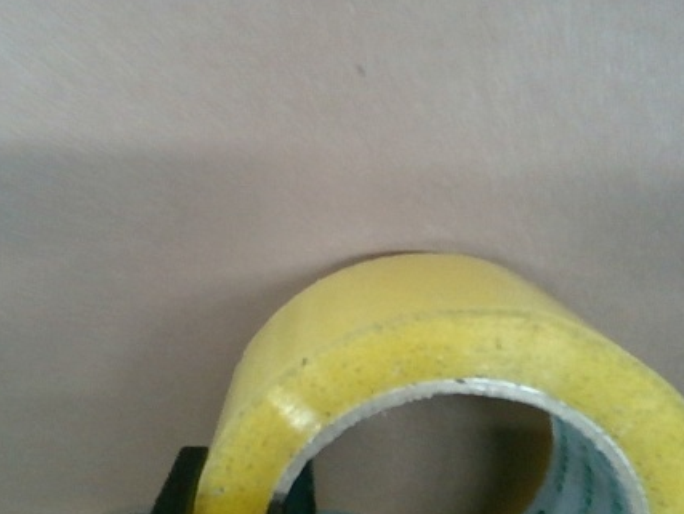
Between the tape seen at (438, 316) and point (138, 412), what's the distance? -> 10.6 centimeters
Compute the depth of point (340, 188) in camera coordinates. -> 16.8 centimeters
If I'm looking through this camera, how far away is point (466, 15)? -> 16.1 centimeters
